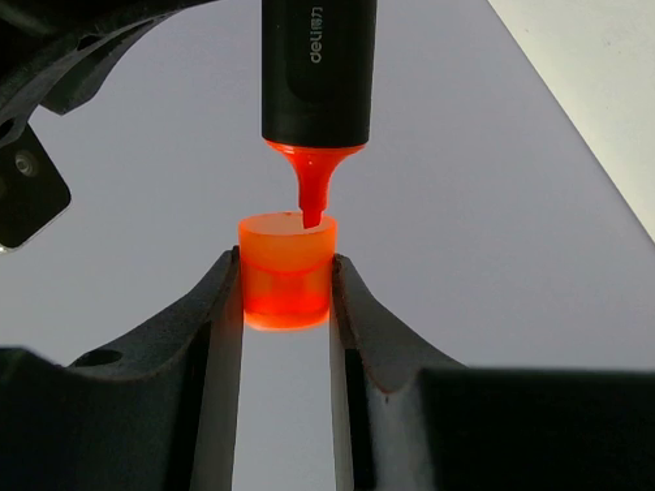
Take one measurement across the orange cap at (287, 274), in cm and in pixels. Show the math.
True span ~ 3.3 cm
Edges: (287, 212), (287, 330)
Span in the image = 330 - 212 = 118 px
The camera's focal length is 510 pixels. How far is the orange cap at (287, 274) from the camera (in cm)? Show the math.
Depth = focal length * true span / span in the image = 510 * 3.3 / 118 = 14.3 cm
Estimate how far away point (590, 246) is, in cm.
61.6
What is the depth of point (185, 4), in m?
0.105
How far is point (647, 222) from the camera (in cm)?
59.3
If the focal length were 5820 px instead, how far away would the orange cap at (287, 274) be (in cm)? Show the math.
Depth = focal length * true span / span in the image = 5820 * 3.3 / 118 = 162.8 cm
